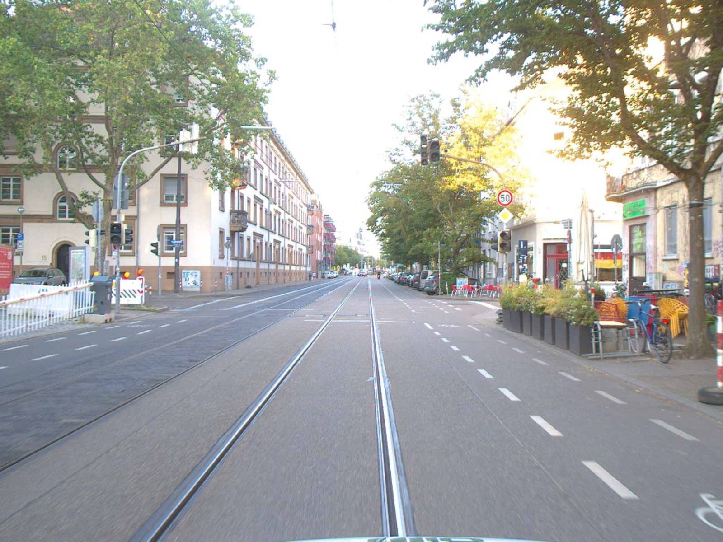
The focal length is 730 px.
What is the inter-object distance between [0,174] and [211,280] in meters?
13.9

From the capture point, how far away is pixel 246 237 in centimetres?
6141

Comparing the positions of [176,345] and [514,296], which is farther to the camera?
[514,296]

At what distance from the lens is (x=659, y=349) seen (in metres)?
13.1

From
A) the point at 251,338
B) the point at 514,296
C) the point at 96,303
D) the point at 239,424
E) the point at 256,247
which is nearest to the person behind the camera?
the point at 239,424

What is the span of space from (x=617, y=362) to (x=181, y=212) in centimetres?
3704

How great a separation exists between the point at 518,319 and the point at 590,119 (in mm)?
7077

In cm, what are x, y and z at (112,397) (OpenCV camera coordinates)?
(-282, 136, 839)

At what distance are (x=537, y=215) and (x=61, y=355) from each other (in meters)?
37.6

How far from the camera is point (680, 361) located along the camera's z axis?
1197 centimetres

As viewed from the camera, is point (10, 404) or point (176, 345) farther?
point (176, 345)

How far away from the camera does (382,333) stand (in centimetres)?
1658

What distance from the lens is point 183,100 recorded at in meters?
48.8

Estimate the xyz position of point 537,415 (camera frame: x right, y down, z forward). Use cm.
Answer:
(179, 140, 738)

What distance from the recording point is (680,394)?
904 cm

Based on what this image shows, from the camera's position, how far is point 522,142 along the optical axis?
51248 mm

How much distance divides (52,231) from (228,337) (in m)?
38.0

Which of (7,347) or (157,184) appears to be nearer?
(7,347)

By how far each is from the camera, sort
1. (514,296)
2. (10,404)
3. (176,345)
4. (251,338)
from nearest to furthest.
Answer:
(10,404), (176,345), (251,338), (514,296)

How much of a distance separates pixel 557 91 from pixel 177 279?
38.8 m

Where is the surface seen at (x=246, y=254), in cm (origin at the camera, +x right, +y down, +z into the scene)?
(-959, -131, 6123)

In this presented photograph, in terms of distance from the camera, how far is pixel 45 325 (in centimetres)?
1964

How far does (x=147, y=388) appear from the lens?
8877 millimetres
